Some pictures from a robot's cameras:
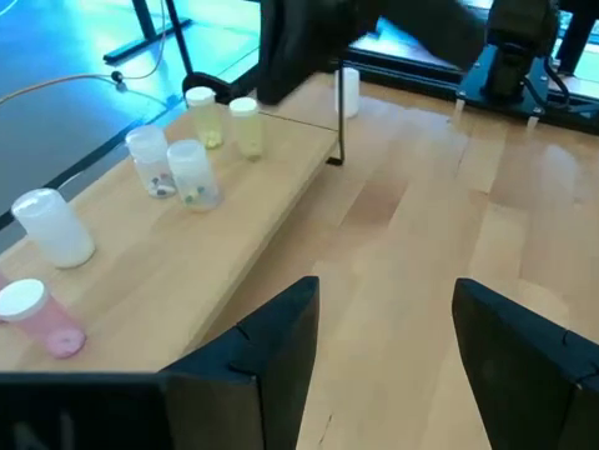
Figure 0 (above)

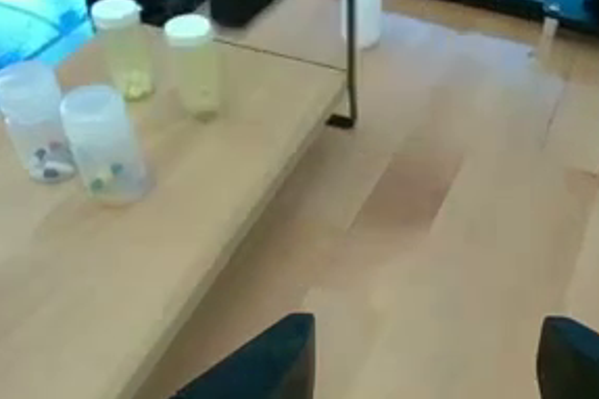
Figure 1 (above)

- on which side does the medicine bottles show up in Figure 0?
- left
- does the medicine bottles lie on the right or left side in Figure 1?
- left
